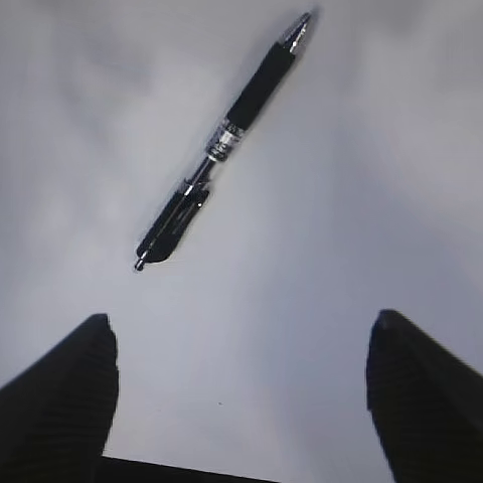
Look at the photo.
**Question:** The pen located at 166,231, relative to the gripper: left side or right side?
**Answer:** In this image, the pen located at 166,231 sits on the gripper's left.

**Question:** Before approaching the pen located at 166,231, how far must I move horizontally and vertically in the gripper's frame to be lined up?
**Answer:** To center the pen located at 166,231 on the tool axis, the gripper moves 3.3 cm left and 3.1 cm down.

